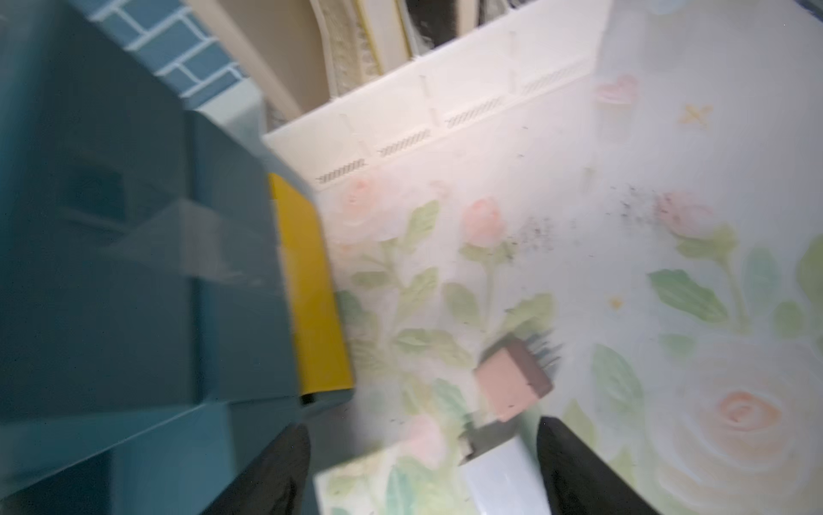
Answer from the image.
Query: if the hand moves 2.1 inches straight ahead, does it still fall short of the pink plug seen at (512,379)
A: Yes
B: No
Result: A: Yes
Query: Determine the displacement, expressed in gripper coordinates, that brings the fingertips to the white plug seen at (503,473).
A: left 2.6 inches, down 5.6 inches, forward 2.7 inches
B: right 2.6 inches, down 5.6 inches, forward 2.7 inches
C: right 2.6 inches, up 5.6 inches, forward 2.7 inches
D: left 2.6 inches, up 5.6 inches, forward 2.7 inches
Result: B: right 2.6 inches, down 5.6 inches, forward 2.7 inches
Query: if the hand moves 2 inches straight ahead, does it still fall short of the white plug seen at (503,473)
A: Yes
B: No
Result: A: Yes
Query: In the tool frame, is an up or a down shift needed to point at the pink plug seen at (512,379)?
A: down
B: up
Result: A: down
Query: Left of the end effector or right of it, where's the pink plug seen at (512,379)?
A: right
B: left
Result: A: right
